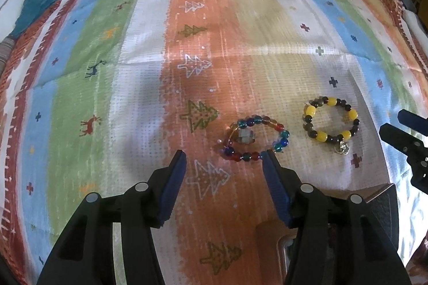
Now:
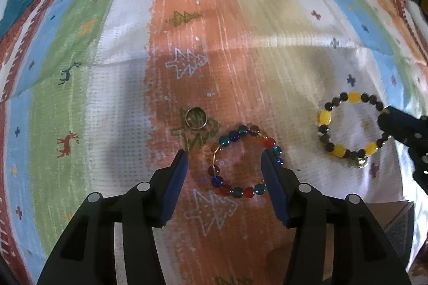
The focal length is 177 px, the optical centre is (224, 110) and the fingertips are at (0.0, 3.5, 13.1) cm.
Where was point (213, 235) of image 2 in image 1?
[208, 201]
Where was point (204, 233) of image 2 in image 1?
[200, 197]
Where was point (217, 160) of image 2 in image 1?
[215, 139]
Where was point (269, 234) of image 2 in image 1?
[257, 206]
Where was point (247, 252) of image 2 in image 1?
[237, 221]
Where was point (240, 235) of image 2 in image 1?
[231, 203]
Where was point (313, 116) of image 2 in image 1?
[296, 110]
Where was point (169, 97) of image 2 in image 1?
[180, 91]
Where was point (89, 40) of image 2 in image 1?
[113, 44]
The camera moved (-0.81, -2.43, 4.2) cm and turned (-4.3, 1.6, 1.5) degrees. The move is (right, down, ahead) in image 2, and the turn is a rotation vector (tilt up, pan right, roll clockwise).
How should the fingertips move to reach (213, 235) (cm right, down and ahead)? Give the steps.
In image 1: (208, 201)
Lens distortion: too large to triangulate
Depth by eye ≈ 11.3 cm
Right of the camera ≈ -0.8 cm
Down from the camera ≈ 9.7 cm
From the fingertips = (right, down, depth) − fingertips = (-0.8, 9.7, 11.3) − (0.0, 3.5, 13.1) = (-0.8, 6.2, -1.8) cm
Would closing now pinch that exact spot? no
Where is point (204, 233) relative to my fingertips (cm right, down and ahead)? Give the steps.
In image 1: (200, 197)
Lens distortion: too large to triangulate
Depth by eye ≈ 11.3 cm
Right of the camera ≈ -1.6 cm
Down from the camera ≈ 9.6 cm
From the fingertips = (right, down, depth) − fingertips = (-1.6, 9.6, 11.3) − (0.0, 3.5, 13.1) = (-1.6, 6.1, -1.8) cm
Would closing now pinch that exact spot? no
